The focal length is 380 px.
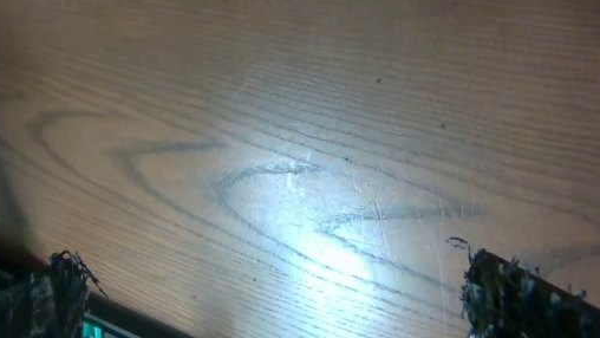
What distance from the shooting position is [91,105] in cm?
33.3

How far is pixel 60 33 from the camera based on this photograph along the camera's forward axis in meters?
0.322

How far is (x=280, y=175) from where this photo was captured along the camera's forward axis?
0.302 metres

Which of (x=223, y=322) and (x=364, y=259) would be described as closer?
(x=364, y=259)

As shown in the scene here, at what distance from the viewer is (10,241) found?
0.414 m

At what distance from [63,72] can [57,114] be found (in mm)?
42

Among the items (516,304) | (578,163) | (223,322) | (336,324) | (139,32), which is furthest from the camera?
(223,322)

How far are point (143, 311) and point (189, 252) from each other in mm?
97

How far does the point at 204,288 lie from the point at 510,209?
0.257 meters

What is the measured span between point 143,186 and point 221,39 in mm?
152

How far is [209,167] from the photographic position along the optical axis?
317 millimetres

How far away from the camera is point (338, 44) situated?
264mm

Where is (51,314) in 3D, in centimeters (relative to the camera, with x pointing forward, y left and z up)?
(7.9, 5.4, -3.2)

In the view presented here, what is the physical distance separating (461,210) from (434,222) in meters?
0.020

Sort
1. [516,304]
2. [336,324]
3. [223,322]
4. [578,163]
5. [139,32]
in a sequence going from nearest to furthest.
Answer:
[516,304] → [578,163] → [139,32] → [336,324] → [223,322]

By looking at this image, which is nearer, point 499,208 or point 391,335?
point 499,208

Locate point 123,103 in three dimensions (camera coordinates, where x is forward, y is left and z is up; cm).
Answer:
(32.3, 15.6, 5.8)

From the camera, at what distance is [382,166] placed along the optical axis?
27.9cm

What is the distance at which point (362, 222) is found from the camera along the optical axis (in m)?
0.295

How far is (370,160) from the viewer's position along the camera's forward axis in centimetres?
28.0

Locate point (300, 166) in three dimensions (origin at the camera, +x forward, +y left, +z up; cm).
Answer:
(29.6, 0.0, 0.2)

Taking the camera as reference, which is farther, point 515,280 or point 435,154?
point 435,154

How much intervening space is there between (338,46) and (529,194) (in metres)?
0.157
